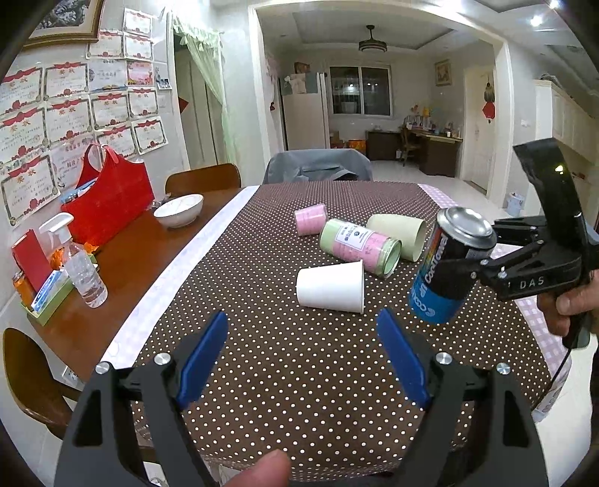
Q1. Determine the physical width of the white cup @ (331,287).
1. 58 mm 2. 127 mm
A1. 1. 58 mm

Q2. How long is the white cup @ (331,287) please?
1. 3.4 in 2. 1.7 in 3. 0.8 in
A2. 1. 3.4 in

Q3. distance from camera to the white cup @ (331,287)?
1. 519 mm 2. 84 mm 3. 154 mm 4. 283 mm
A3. 4. 283 mm

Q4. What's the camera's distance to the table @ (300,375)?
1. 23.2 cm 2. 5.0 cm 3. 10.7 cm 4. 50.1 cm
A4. 1. 23.2 cm

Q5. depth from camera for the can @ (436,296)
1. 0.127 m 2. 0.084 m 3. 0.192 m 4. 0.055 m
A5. 3. 0.192 m

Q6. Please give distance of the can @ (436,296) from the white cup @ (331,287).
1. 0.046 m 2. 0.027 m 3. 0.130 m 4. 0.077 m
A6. 3. 0.130 m

